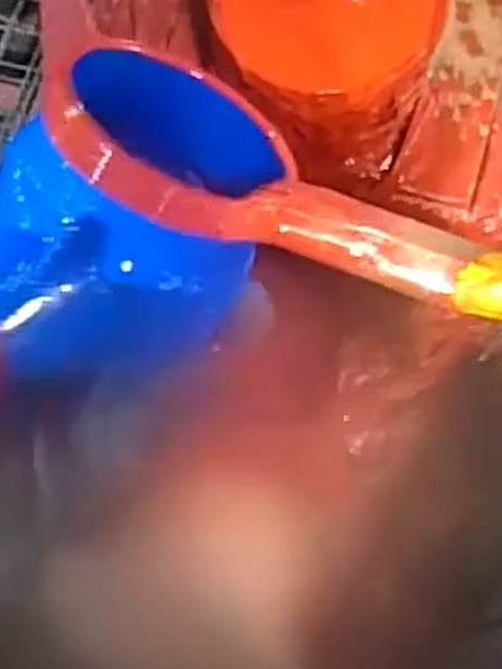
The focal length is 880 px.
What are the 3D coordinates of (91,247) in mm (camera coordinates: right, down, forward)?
(-43, -24, 241)

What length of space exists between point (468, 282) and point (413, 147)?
0.439 meters

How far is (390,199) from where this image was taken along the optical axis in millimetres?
649

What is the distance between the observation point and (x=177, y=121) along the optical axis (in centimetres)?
27.0

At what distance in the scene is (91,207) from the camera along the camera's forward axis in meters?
0.237

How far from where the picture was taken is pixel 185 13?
26.54 inches

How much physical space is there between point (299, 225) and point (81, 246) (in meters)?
0.059

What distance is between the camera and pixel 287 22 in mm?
589

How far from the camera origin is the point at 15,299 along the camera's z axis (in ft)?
0.786

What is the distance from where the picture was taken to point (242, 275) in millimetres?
281

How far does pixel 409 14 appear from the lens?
603mm

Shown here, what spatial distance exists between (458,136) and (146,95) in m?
0.438

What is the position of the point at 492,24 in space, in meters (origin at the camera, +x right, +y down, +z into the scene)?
(0.186, -0.238, 0.671)

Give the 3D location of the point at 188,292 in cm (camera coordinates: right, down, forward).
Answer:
(-2.0, -1.3, 27.7)

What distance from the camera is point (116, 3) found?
67.6cm

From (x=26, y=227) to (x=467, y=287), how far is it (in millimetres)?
122
